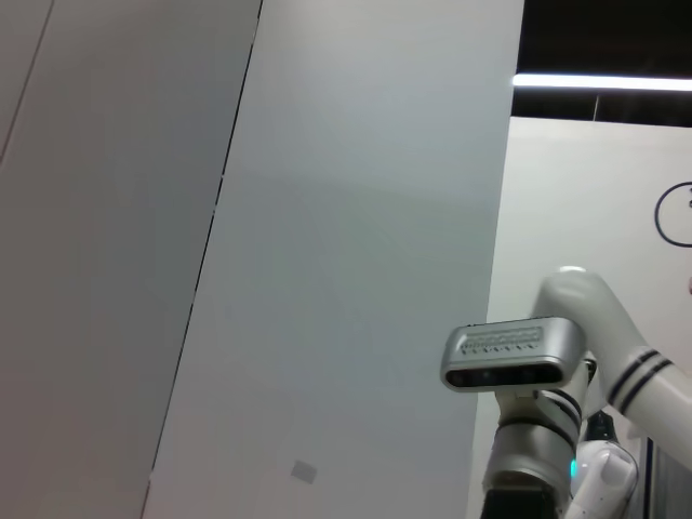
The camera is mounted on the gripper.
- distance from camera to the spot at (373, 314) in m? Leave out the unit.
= 0.878
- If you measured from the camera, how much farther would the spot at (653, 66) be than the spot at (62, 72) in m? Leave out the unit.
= 3.356
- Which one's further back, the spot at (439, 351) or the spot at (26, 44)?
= spot at (439, 351)
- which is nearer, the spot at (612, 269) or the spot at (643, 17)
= spot at (612, 269)
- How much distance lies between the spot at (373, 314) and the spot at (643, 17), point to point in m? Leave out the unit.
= 3.537
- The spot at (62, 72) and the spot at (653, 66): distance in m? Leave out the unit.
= 4.097
